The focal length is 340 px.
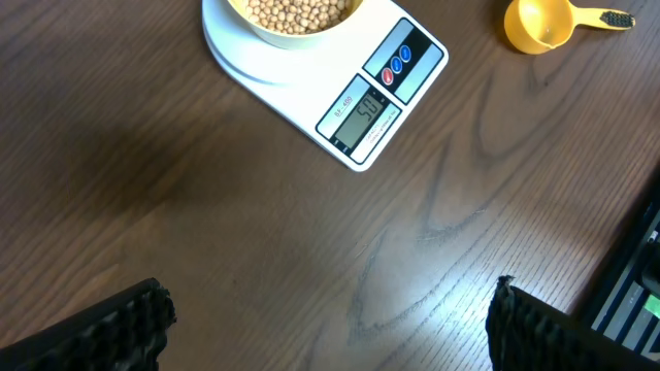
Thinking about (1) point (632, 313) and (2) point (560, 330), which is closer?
(2) point (560, 330)

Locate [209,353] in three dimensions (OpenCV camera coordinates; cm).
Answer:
(-11.1, 15.1, 29.8)

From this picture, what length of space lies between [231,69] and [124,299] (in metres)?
0.26

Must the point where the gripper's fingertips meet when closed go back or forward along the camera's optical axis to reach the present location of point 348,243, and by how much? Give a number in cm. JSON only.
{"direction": "forward", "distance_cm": 22.1}

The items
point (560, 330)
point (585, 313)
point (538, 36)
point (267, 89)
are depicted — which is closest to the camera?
point (560, 330)

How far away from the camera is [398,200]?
0.32 meters

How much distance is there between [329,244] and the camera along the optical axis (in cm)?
31.5

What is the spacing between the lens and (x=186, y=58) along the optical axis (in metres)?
0.32

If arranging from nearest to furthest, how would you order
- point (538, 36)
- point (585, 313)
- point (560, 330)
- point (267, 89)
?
point (560, 330)
point (267, 89)
point (585, 313)
point (538, 36)

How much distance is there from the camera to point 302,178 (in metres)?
0.32

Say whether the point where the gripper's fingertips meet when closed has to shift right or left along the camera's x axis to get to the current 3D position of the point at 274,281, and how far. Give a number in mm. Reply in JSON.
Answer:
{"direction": "left", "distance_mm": 53}

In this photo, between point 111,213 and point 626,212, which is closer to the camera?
point 111,213

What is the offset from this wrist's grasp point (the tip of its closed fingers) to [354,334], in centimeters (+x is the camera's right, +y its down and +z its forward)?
(2.0, 10.4, 21.4)

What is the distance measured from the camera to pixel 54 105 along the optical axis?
1.013ft

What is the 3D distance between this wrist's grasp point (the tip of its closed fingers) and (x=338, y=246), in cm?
22.2

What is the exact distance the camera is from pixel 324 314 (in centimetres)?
30.9

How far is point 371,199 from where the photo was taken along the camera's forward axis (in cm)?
32.2

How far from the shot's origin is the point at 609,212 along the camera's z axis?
0.34 metres

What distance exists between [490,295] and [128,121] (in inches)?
15.06

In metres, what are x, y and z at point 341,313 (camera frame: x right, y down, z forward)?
(0.008, 0.118, 0.310)

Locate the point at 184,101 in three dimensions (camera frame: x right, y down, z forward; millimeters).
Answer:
(-142, -81, 318)

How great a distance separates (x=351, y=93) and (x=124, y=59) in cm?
22.0

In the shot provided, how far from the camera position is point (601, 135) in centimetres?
34.6

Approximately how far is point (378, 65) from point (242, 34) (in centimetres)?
12.5

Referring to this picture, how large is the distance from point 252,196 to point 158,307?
0.736 ft

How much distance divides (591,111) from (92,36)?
0.51 meters

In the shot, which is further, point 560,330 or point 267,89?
point 267,89
